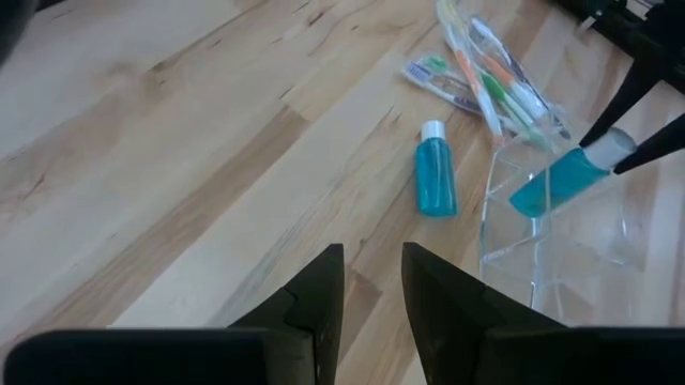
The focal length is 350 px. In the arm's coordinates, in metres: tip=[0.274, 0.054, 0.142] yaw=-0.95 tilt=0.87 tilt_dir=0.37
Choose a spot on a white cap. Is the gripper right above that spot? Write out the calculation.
White cap: pixel (614, 145)
Going straight down, the gripper lands at: (300, 323)
Error right in the image ≈ 0.178 m
Error up in the image ≈ 0.096 m
Image right, in the arm's axes = (cos(yaw), sin(yaw)) = (cos(-0.95), sin(-0.95)) = (0.582, -0.813)
Image up, in the arm's axes = (-sin(yaw), cos(yaw)) = (0.813, 0.582)
Move = error right × image right + error up × image up = 0.178 × (0.582, -0.813) + 0.096 × (0.813, 0.582) = (0.182, -0.089) m
New position = tip + move = (0.274, 0.054) + (0.182, -0.089) = (0.456, -0.035) m
Length of the move = √(0.182² + (-0.089)²) = 0.203 m
Lined up (within 0.02 m)? 0.203 ≥ 0.02, so no
